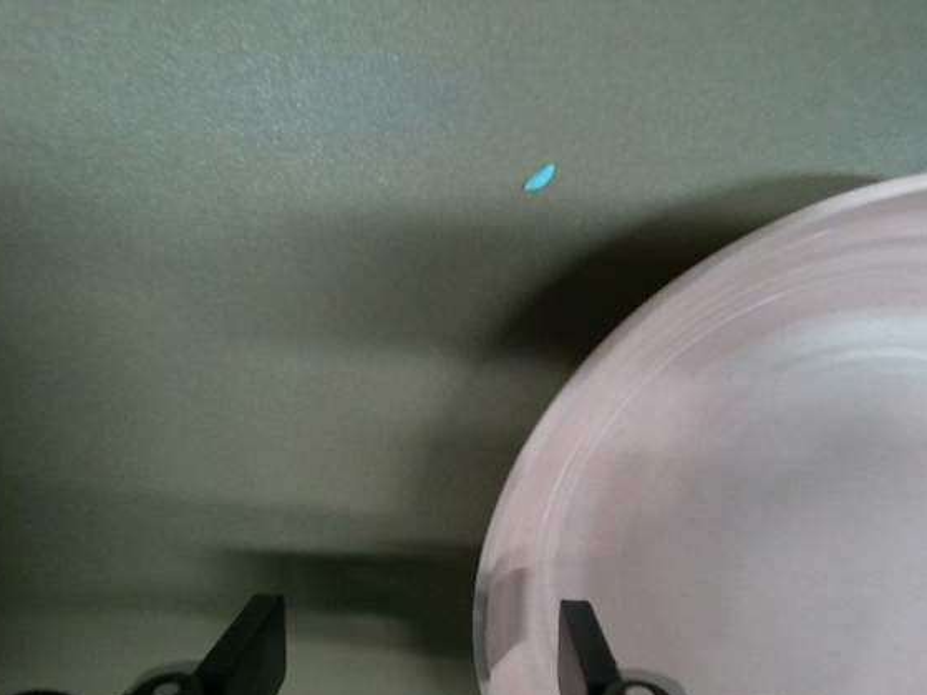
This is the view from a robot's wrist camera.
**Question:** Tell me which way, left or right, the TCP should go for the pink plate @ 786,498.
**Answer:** right

